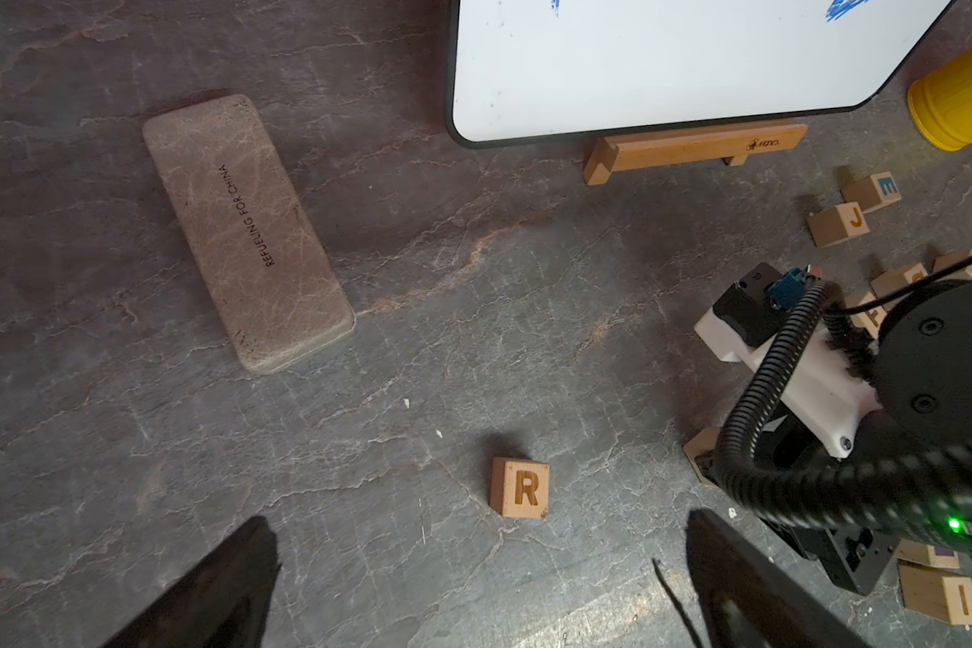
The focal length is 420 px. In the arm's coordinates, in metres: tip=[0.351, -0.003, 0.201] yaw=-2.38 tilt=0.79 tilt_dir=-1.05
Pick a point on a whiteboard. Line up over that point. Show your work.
Whiteboard: at (615, 30)
Spot straight below the gripper: (414, 468)
Offset right in the image ≈ 0.103 m
Offset up in the image ≈ 0.239 m
Image right, in the arm's axes = (cos(yaw), sin(yaw)) = (cos(-2.38), sin(-2.38)) = (-0.724, -0.690)
Image up, in the arm's axes = (-sin(yaw), cos(yaw)) = (0.690, -0.724)
Move = offset right × image right + offset up × image up = 0.103 × (-0.724, -0.690) + 0.239 × (0.690, -0.724) = (0.090, -0.244) m
Target = tip + move = (0.351, -0.003) + (0.090, -0.244) = (0.441, -0.247) m
Length of the move = √(0.090² + (-0.244)²) = 0.260 m
Already lined up (within 0.02 m)? 0.260 ≥ 0.02, so no
